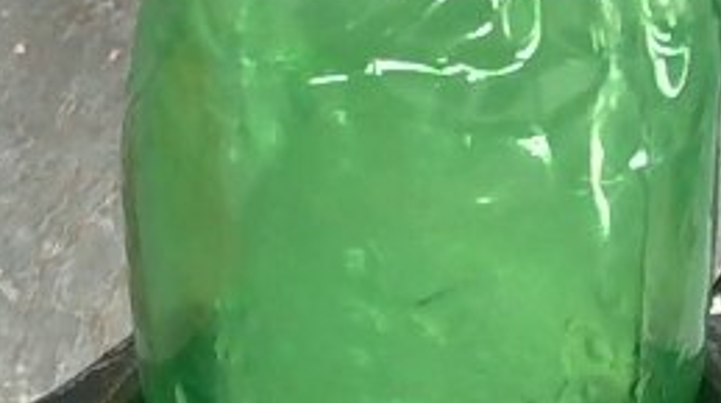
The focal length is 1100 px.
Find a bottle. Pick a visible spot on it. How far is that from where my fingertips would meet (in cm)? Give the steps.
Where the fingertips would meet: pixel (433, 328), depth ≈ 14.9 cm
Bottle: pixel (435, 43), depth ≈ 8.5 cm
Ahead = object depth - fingertip depth = 8.5 - 14.9 = -6.4 cm
Right of the fingertips ≈ 0.1 cm
Down from the fingertips ≈ -3.1 cm
Distance = √(ahead² + right² + down²) = √((-6.4)² + 0.1² + (-3.1)²) = 7.1 cm
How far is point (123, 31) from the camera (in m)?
0.320
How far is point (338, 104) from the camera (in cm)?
8.5
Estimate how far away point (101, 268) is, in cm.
31.4
